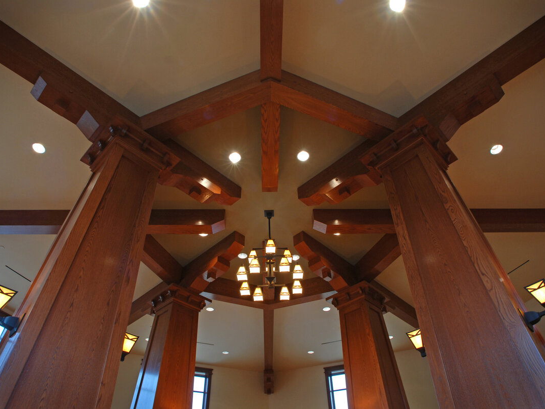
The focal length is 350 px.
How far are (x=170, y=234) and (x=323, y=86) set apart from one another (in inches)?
140

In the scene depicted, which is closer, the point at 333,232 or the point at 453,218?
the point at 453,218

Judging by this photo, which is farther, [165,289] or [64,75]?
[165,289]

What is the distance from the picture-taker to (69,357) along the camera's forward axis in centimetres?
245

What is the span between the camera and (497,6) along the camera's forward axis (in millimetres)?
3412

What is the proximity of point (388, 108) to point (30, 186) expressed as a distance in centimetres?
499

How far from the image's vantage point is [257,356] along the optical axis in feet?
32.5

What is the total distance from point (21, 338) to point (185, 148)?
3127mm

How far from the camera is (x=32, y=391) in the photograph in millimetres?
2205

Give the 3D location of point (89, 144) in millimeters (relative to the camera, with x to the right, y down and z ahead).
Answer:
(-2426, -797, 4692)

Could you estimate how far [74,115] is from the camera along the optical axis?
374cm

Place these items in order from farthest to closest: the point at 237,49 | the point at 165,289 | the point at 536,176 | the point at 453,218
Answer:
the point at 165,289, the point at 536,176, the point at 237,49, the point at 453,218

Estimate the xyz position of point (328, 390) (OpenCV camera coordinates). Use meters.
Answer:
(1.55, 5.14, 9.79)

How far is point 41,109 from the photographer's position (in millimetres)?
4166

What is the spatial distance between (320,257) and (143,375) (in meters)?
3.50

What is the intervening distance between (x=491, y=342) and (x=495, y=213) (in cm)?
378

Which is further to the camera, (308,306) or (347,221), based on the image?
(308,306)

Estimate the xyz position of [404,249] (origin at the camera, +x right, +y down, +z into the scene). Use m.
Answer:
(1.27, 0.43, 3.41)

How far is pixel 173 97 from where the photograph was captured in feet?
13.6

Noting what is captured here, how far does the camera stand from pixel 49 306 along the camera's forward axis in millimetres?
2513

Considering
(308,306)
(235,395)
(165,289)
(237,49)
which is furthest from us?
(235,395)

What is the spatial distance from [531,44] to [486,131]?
129cm

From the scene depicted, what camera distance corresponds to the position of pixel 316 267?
6.41 m
